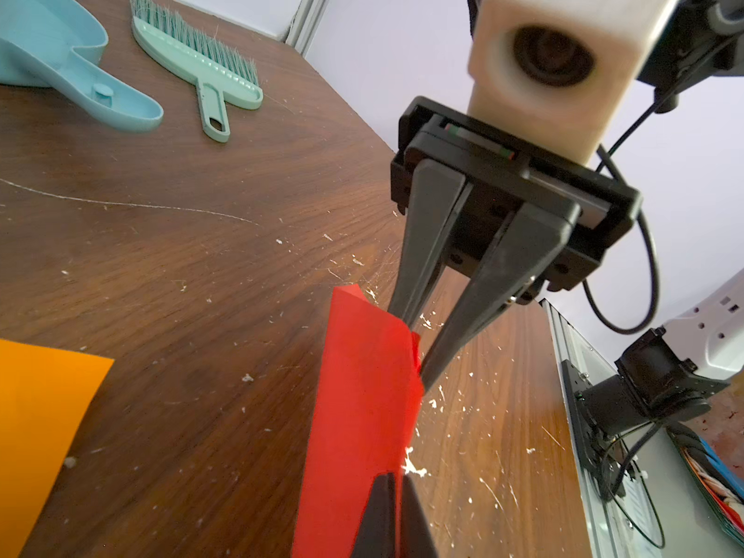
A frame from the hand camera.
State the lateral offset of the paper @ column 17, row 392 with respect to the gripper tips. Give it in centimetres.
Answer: left by 13.9 cm
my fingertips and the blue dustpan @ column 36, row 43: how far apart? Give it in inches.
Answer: 13.6 in
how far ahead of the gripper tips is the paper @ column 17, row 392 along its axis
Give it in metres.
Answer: 0.028 m
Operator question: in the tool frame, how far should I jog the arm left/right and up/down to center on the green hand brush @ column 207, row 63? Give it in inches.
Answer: left by 7.4 in, up by 5.9 in
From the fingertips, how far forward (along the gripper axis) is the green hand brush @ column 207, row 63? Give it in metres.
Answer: 0.334 m
